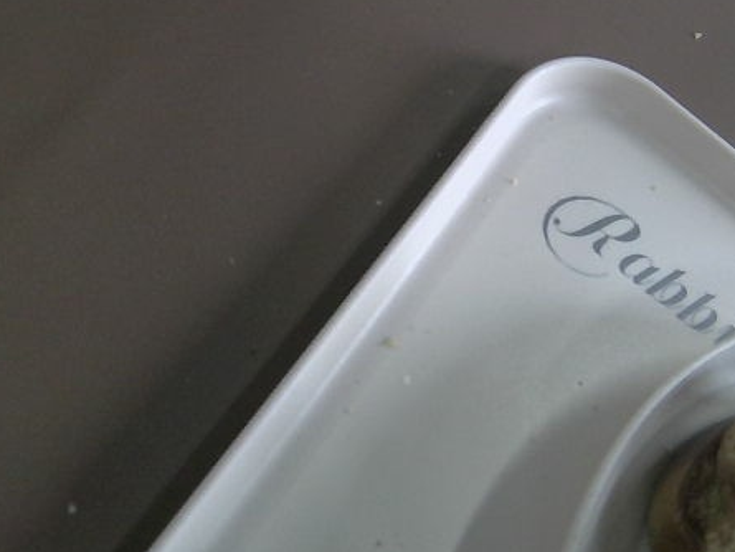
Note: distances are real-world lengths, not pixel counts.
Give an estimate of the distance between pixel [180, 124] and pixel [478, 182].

79 mm

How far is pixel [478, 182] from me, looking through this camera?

210 mm

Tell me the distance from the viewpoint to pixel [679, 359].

210 mm

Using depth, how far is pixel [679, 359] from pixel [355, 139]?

109 mm

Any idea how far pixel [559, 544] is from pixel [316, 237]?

97 mm

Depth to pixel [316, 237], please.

197 mm

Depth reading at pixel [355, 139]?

210 mm

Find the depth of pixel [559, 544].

183 mm

